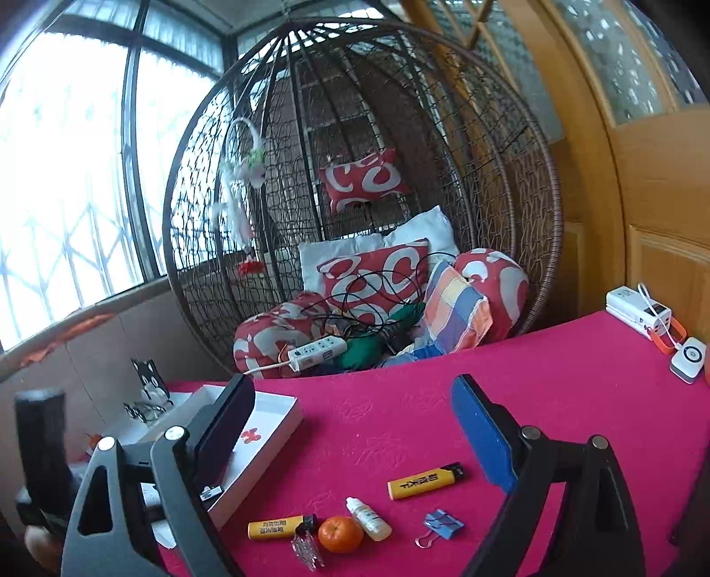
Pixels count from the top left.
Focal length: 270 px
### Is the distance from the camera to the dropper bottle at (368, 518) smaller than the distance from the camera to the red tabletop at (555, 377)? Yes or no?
yes

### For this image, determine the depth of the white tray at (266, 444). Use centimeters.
31.2

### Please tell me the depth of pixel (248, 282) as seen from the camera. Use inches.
34.7

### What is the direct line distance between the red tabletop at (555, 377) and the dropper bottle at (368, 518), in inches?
12.2

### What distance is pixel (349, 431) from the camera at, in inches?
14.0

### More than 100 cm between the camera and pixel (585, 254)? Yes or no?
no

